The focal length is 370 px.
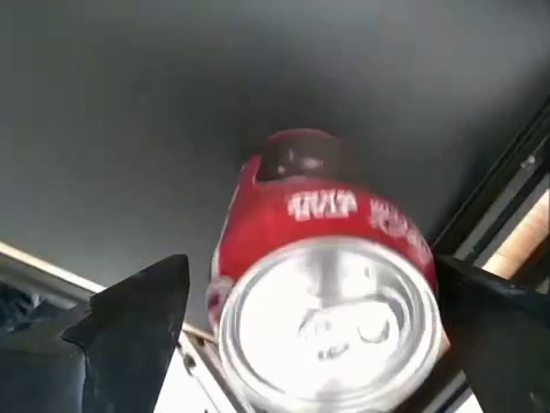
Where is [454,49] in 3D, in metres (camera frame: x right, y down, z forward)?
(0.088, -0.077, 0.181)

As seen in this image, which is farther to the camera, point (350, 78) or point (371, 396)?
point (350, 78)

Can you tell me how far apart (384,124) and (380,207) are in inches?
4.78

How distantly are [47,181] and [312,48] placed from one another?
16.3cm

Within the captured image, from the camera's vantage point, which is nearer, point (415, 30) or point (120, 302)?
point (120, 302)

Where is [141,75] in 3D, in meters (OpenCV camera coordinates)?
(-0.068, -0.066, 0.187)

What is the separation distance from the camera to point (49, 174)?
0.681 feet

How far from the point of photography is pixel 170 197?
21.2 cm

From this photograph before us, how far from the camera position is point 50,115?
0.20 metres

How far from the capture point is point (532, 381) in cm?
7.0

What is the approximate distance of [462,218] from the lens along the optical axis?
0.21 metres

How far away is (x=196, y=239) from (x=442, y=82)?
0.522ft

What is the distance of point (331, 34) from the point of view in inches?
7.07

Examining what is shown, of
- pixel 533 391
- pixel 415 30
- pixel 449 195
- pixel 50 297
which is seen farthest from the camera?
pixel 50 297

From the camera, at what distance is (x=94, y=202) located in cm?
21.4

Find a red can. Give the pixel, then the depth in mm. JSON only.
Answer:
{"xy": [325, 299], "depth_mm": 82}

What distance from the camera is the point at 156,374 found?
0.08 meters

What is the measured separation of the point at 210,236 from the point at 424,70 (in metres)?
0.15
